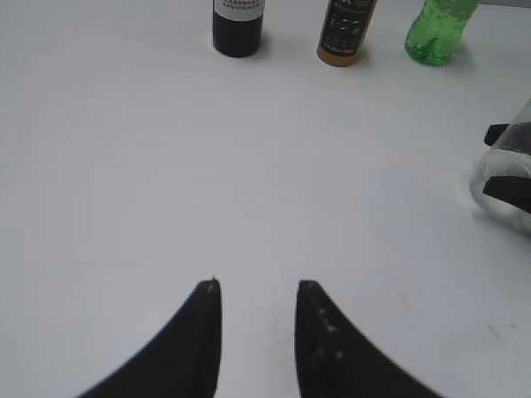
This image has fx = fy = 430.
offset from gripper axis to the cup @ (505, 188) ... 21.3 centimetres right, 5.0 centimetres down
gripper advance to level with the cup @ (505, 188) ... 25.2 centimetres
